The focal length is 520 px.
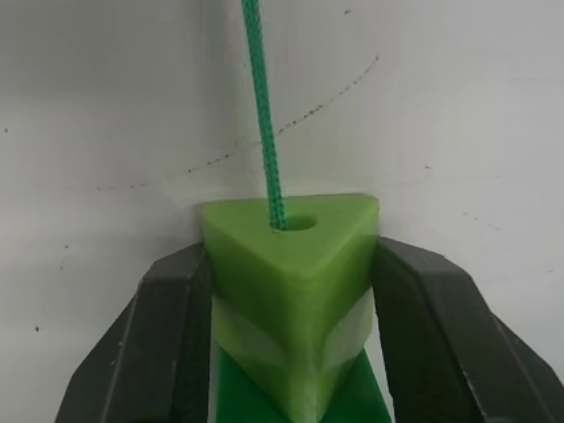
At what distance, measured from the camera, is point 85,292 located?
10.5cm

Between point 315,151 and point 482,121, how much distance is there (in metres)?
0.03

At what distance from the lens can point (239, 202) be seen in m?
0.10

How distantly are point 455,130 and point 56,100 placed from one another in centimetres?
7.3

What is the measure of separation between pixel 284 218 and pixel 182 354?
0.03 m

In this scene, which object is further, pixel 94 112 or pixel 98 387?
pixel 94 112

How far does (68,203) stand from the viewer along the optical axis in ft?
0.32

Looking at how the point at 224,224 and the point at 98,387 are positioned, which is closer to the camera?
the point at 98,387

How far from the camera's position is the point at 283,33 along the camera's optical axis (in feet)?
0.29

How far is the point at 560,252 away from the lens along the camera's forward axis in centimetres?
10.9

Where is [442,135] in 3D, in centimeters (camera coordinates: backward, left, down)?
(-9.8, -2.9, -1.4)

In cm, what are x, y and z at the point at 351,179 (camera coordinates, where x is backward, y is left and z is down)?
(-10.0, -1.3, -0.6)

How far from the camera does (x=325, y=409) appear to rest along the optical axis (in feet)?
0.30

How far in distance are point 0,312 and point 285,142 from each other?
0.227ft

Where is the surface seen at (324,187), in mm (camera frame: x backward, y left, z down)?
(-100, -8, -5)

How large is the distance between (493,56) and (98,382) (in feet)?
0.27

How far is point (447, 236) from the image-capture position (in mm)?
106

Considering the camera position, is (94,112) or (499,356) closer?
(499,356)

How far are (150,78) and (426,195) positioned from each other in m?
0.06

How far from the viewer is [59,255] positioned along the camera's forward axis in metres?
0.10

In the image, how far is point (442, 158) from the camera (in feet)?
0.33
